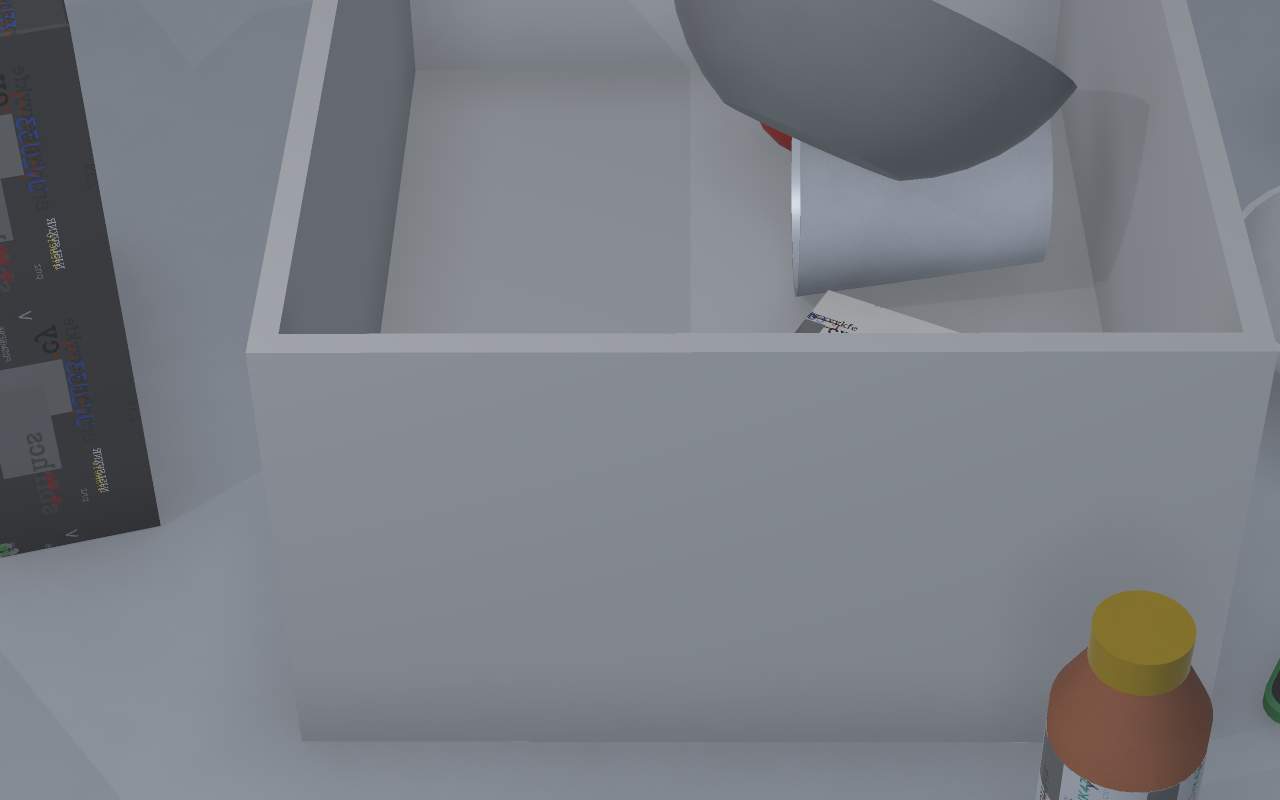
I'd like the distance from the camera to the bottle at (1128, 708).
About 76.8 cm

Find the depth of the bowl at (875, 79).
About 87.9 cm

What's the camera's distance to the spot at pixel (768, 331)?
About 103.8 cm

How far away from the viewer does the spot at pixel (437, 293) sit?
About 105.8 cm

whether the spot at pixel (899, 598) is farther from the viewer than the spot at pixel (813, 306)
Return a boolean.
False

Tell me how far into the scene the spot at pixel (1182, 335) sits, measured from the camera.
About 77.4 cm

